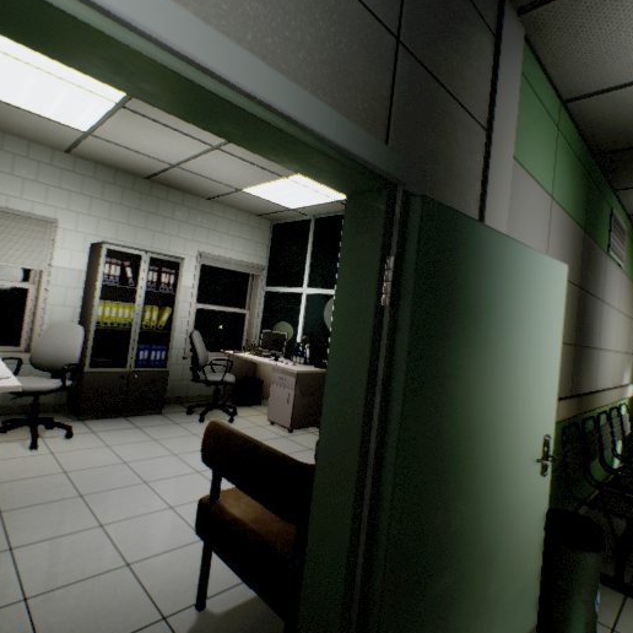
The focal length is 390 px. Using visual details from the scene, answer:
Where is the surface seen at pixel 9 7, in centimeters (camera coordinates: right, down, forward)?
(-56, -57, 68)

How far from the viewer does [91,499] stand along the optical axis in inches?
119

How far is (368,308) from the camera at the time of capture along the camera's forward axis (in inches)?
55.9

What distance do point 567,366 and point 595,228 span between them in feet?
4.76

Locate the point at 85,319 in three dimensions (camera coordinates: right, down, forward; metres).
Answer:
(-2.95, 0.03, 4.93)

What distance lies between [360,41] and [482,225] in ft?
2.86

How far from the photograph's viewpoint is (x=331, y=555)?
4.73 feet

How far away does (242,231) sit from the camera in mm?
6819

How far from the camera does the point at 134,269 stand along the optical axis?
554 centimetres

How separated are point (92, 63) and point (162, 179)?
514cm

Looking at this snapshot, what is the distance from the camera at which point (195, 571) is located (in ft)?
7.85

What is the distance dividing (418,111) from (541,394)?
161 centimetres

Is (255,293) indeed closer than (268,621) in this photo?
No

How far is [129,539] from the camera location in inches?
103

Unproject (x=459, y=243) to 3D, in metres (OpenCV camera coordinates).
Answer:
(0.56, -0.29, 1.56)

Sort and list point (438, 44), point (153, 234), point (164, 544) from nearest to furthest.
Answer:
point (438, 44), point (164, 544), point (153, 234)

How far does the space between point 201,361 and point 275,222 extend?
9.94 ft

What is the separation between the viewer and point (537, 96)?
2.43m

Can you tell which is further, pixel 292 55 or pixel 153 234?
pixel 153 234

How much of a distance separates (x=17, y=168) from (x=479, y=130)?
5164 mm

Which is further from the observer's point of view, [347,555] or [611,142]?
[611,142]

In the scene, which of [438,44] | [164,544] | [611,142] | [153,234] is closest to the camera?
[438,44]

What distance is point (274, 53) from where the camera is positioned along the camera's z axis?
1003 mm
